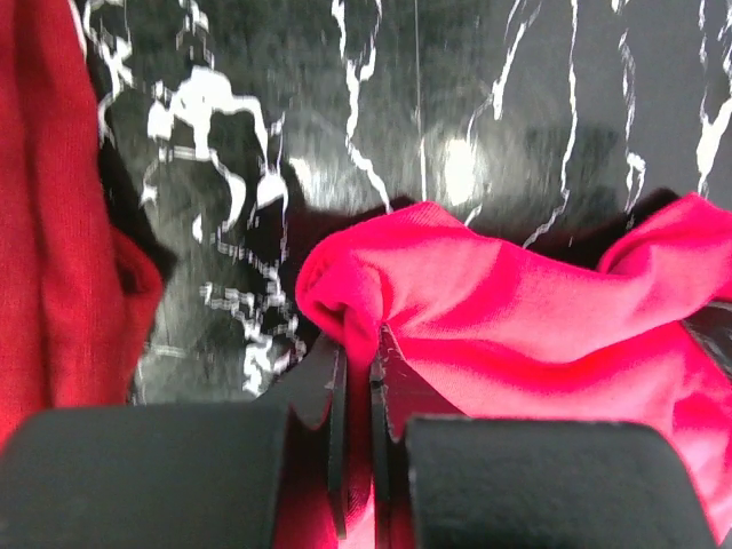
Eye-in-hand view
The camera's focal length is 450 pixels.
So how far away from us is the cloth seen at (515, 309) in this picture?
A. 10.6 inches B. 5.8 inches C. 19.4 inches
B. 5.8 inches
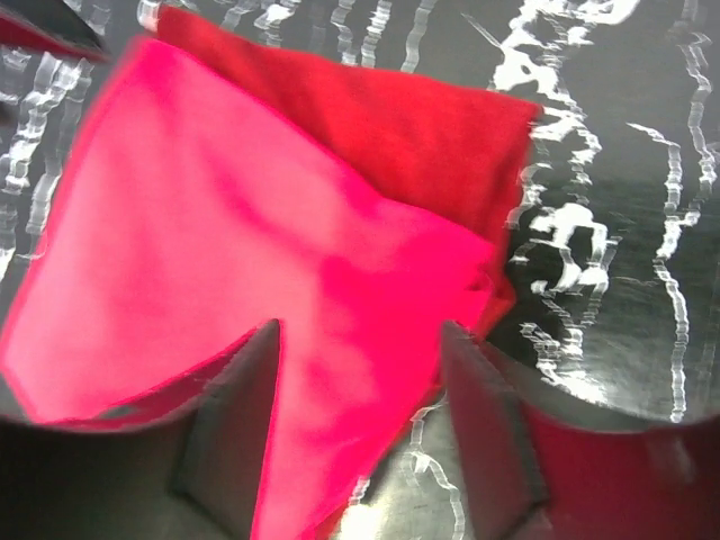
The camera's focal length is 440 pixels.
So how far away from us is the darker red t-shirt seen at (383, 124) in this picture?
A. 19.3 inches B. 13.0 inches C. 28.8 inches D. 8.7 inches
D. 8.7 inches
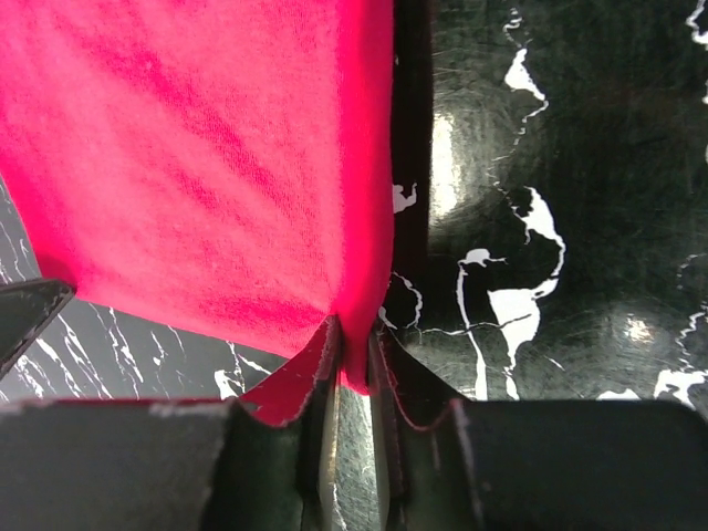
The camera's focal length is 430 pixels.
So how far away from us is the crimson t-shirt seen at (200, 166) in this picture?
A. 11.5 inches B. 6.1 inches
B. 6.1 inches
